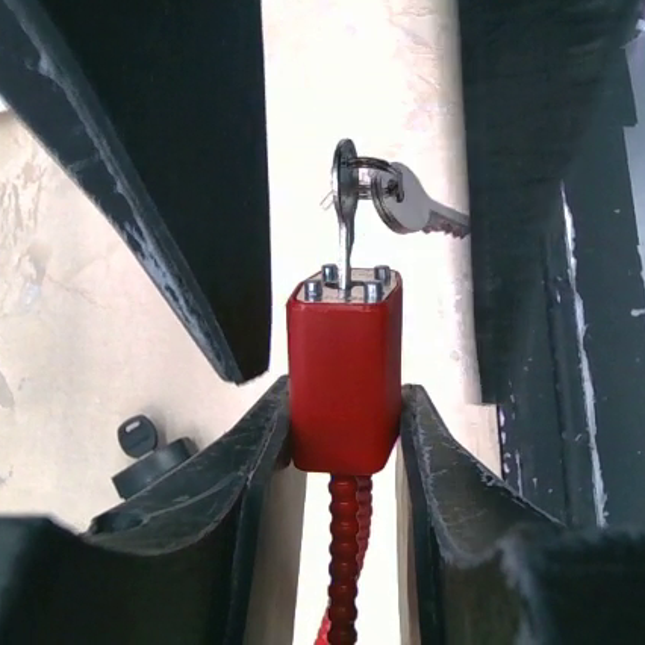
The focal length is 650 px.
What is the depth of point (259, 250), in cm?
12.6
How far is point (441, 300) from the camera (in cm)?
48.6
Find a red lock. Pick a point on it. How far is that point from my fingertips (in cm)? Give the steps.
Where the fingertips would meet: pixel (352, 394), depth ~ 14.8 cm
Red lock: pixel (342, 326), depth ~ 10.7 cm
Ahead = object depth - fingertip depth = 10.7 - 14.8 = -4.1 cm
Right of the fingertips ~ 0.1 cm
Down from the fingertips ~ -1.8 cm
Straight-line distance = sqrt(ahead**2 + right**2 + down**2) = sqrt((-4.1)**2 + 0.1**2 + (-1.8)**2) = 4.5 cm
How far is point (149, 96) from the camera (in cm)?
9.1
